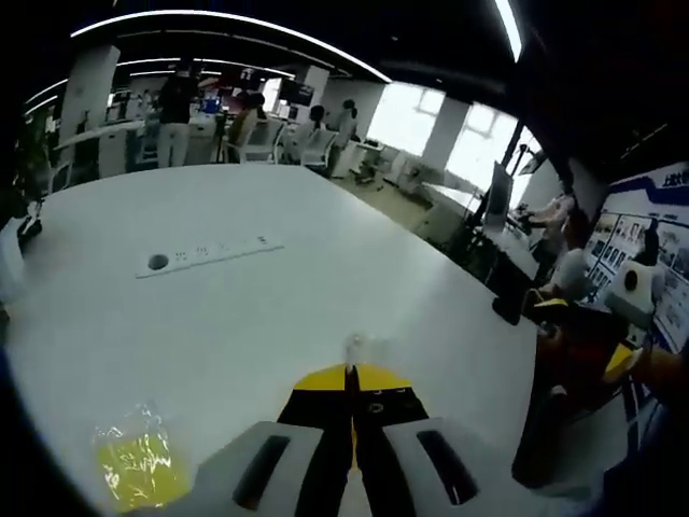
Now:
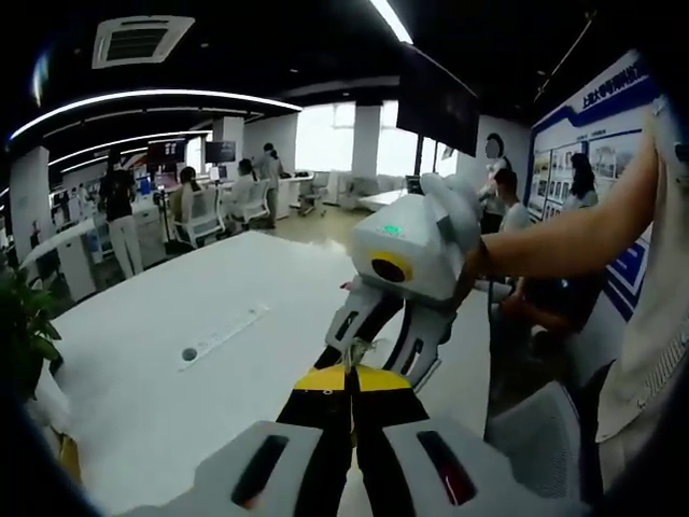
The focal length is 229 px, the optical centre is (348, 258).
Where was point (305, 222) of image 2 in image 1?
[359, 188]
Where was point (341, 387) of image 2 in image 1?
on the gripper
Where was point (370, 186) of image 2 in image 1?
[436, 179]
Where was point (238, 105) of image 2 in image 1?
[328, 57]
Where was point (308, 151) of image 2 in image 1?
[384, 124]
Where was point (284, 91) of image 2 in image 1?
[379, 59]
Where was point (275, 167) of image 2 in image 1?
[348, 127]
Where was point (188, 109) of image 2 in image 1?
[277, 47]
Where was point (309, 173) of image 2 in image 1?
[379, 145]
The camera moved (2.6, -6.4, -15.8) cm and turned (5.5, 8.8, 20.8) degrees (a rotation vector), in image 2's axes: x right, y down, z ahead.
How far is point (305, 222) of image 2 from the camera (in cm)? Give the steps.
Same point in image 1: (359, 188)
Lens distortion: small
With the camera's turn undone = (359, 188) rotated by (-5.5, -8.8, -20.8) degrees = (303, 217)
Disparity in y = 217 - 222 = -5 px, too small to triangulate
Estimated depth ~ 429.2 cm
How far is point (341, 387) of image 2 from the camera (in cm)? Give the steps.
Same point in image 1: it moves with the camera, so can't triangulate
Estimated depth ~ 8.5 cm
